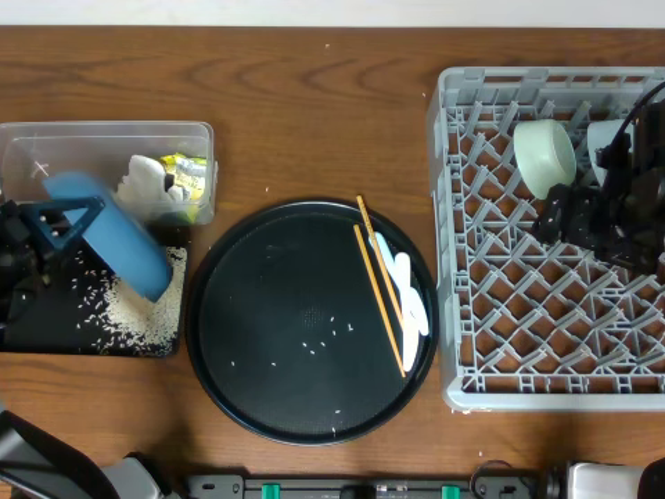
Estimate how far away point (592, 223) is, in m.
0.670
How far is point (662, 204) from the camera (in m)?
0.519
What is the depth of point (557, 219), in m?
0.696
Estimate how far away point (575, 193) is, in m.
0.681
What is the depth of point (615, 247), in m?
0.653
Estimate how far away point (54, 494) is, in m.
0.417
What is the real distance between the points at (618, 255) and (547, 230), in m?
0.076
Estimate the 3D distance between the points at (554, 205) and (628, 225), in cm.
10.0
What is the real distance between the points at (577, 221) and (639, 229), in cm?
8.5
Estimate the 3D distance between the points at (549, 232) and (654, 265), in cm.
12.3
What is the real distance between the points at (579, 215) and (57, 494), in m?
0.557
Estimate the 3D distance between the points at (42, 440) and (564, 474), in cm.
54.1
